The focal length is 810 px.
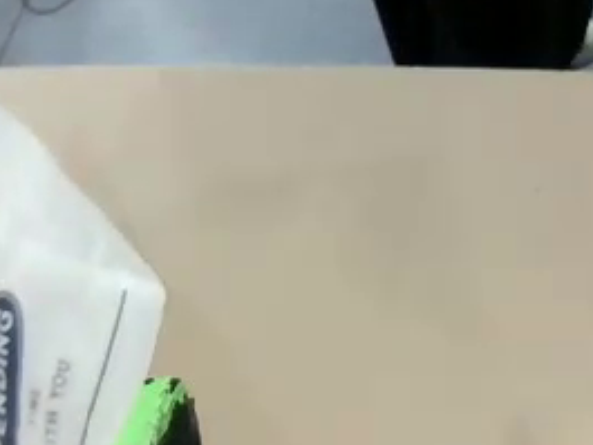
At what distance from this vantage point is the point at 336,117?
607 mm

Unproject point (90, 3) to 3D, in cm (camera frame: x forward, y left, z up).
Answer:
(218.4, 58.6, 61.0)

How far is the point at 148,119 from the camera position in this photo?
673 millimetres

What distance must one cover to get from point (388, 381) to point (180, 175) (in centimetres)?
23.7

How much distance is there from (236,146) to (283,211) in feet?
0.24

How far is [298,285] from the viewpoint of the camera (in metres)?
0.57

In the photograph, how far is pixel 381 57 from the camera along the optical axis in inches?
70.46

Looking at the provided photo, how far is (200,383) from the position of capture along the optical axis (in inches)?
22.42

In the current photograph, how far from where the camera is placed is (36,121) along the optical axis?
2.332 feet

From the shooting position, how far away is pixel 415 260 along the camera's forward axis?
54.4cm

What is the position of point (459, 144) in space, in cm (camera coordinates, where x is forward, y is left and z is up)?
(56.2, -11.5, 5.5)

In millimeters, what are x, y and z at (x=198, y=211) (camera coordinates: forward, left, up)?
(621, 76, 8)

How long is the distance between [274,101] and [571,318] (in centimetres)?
28.5

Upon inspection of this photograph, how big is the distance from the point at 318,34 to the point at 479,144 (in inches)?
53.96

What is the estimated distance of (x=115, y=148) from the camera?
672mm

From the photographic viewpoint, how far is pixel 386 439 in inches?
20.05

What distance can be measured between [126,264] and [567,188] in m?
0.34

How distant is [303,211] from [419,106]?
11.5 centimetres
